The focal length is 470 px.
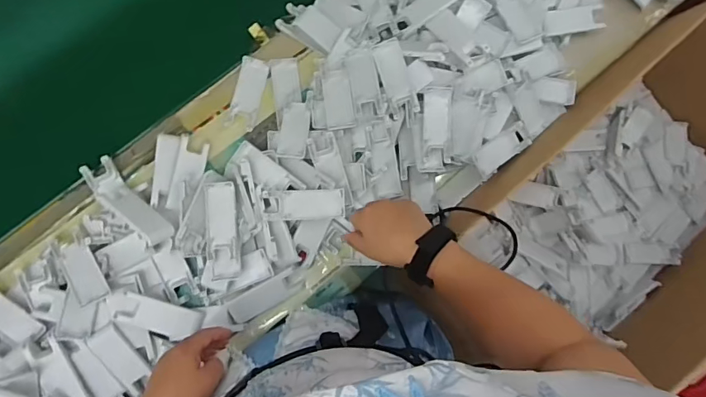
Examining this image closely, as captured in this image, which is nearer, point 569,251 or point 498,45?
point 498,45

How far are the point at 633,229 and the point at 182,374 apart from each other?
77.7 cm

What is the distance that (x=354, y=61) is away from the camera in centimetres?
65.0

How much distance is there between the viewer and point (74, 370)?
57.4 cm

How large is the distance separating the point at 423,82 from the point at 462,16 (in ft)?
0.376

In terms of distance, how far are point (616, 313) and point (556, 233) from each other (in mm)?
183

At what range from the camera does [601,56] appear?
0.737 meters

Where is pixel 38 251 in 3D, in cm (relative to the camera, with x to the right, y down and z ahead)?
(-41.2, 6.9, 61.2)

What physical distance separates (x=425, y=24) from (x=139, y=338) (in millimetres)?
576

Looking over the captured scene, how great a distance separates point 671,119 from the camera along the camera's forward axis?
2.914ft

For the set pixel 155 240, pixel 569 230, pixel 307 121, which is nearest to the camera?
pixel 155 240

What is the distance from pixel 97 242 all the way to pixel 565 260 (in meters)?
0.728

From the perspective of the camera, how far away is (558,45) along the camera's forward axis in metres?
0.728

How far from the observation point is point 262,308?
63.2 centimetres

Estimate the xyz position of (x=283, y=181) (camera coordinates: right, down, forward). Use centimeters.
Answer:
(-9.4, -2.3, 63.0)

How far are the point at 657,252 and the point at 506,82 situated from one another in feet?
1.503

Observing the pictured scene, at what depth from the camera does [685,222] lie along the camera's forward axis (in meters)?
0.849

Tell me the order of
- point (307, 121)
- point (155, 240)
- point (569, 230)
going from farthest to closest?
point (569, 230)
point (307, 121)
point (155, 240)

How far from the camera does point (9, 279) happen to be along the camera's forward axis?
23.52 inches

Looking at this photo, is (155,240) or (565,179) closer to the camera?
(155,240)

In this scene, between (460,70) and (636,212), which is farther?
(636,212)

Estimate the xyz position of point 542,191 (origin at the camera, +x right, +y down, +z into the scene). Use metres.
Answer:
(0.322, -0.012, 0.793)

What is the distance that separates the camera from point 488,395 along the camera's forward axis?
0.249 m
